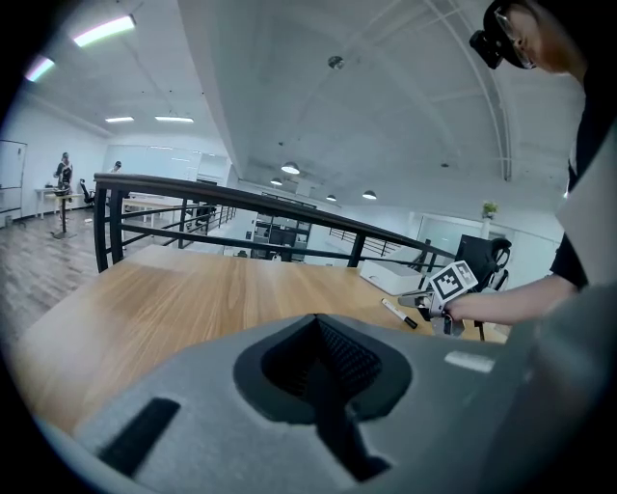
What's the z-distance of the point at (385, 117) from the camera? 2.42 m
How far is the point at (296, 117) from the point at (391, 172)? 3.72 m
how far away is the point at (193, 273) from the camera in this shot 0.34 m
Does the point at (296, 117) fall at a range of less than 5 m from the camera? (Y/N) Y
